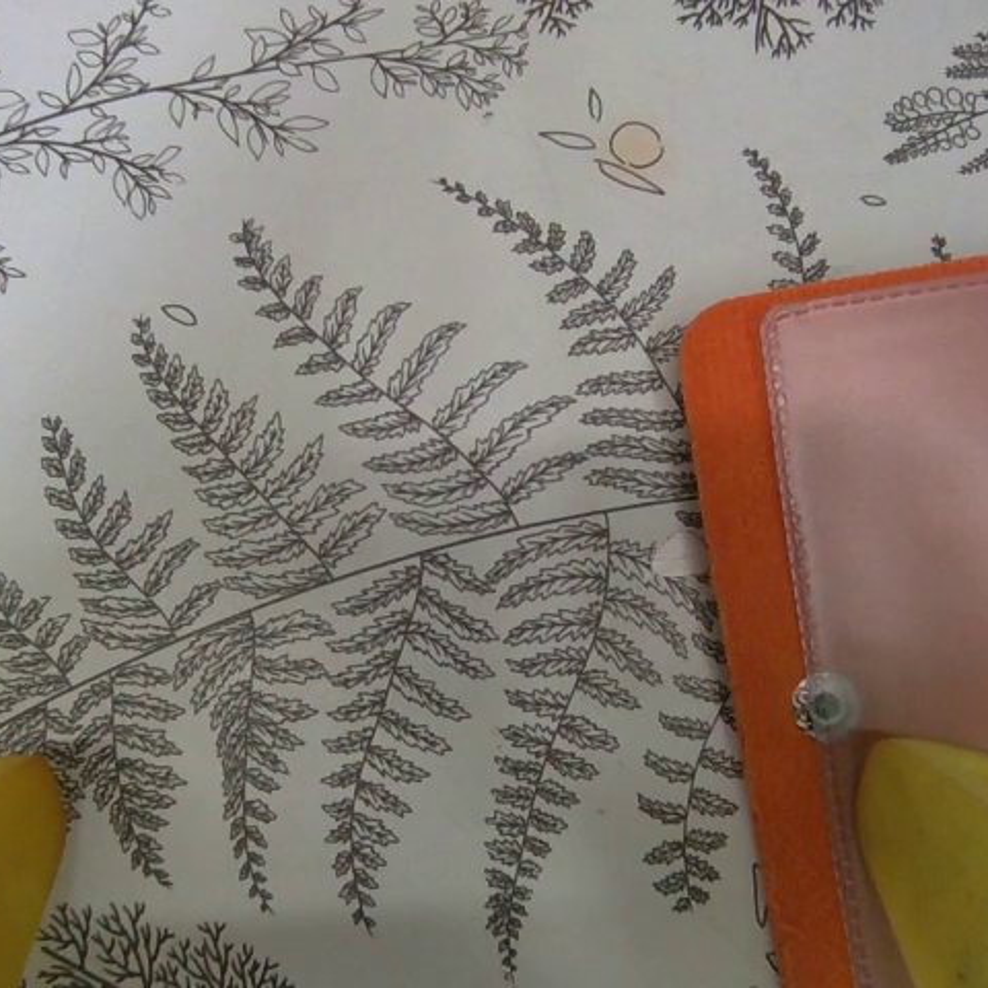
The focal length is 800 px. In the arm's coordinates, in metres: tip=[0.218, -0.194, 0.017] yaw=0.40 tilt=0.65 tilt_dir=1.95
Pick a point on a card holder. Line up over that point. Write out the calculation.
Card holder: at (892, 422)
Spot straight below the gripper: (457, 781)
Error right in the image ≈ 0.055 m
Error up in the image ≈ 0.043 m
Image right, in the arm's axes = (cos(yaw), sin(yaw)) = (cos(0.40), sin(0.40)) = (0.921, 0.389)
Image up, in the arm's axes = (-sin(yaw), cos(yaw)) = (-0.389, 0.921)
Move = error right · image right + error up · image up = 0.055 · (0.921, 0.389) + 0.043 · (-0.389, 0.921) = (0.034, 0.061) m
Target = tip + move = (0.218, -0.194) + (0.034, 0.061) = (0.252, -0.133) m
Distance to move = √(0.034² + 0.061²) = 0.070 m
Lined up already (within 0.02 m)? 0.070 ≥ 0.02, so no
